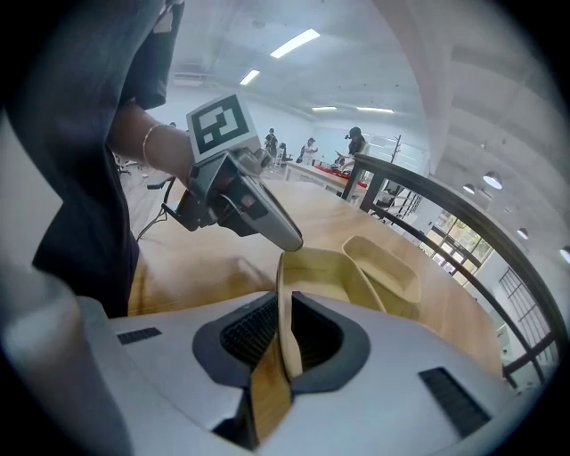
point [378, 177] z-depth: 0.61 meters.
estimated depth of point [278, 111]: 4.82 meters.
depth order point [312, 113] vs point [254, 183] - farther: Point [312, 113].
